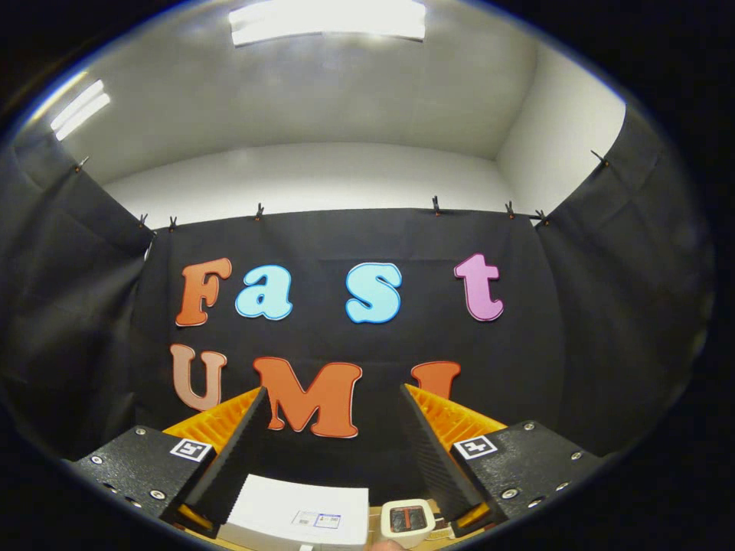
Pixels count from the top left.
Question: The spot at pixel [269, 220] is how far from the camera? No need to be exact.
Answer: ~100 centimeters

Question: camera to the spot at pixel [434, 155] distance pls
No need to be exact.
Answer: ~231 centimeters

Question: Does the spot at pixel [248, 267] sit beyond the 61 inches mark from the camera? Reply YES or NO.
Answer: NO

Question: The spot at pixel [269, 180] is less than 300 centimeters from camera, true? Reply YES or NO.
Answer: YES

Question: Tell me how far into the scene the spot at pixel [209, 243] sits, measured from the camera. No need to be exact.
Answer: ~96 centimeters

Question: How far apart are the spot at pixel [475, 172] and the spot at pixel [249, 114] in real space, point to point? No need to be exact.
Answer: ~232 centimeters

